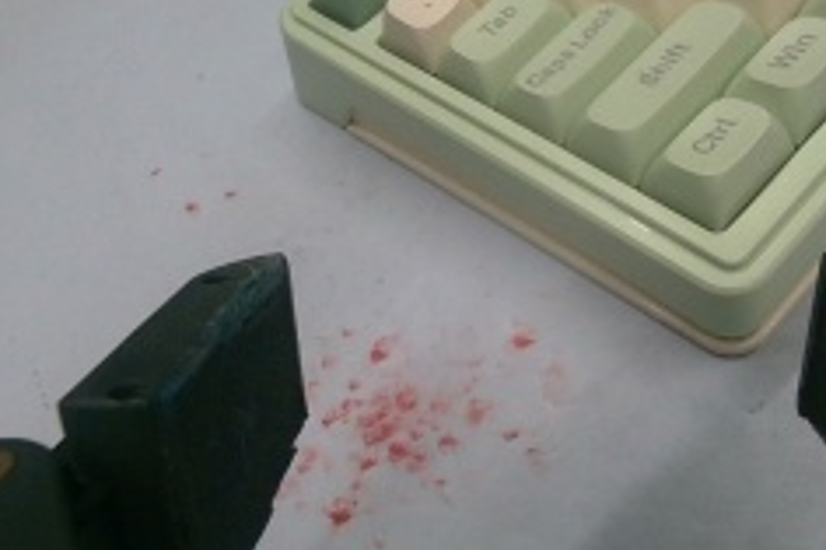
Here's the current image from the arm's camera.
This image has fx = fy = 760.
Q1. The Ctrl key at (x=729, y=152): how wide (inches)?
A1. Approximately 0.9 in.

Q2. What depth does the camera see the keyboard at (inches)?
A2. Approximately 5.5 in.

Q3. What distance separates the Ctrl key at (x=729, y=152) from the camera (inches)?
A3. Approximately 5.1 in.

